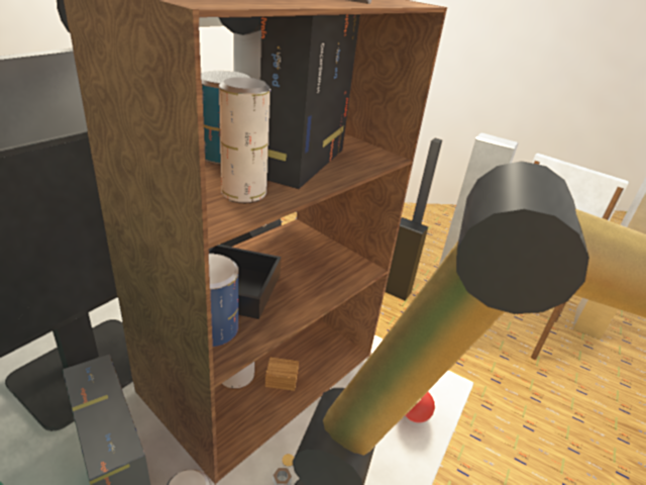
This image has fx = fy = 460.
**Question:** How much extra depth does the block at pixel (282, 374) have over the spot at pixel (471, 342) in centimeters?
**Answer:** 43.5 cm

**Question:** Relative to the camera, is the nut at pixel (282, 473) farther off than the spot at pixel (95, 6)? (Y/N)
**Answer:** Y

**Question:** What's the as-the-crow-flies distance from the nut at pixel (282, 473) to the box at pixel (306, 91) in centimeters?
**Answer:** 56.4 cm

**Question:** What is the depth value of the spot at pixel (49, 253) in centimeters?
**Answer:** 69.0 cm

**Question:** Which of the spot at pixel (412, 471) and the box at pixel (306, 91) is at the front, depth-wise?
**Answer:** The box at pixel (306, 91)

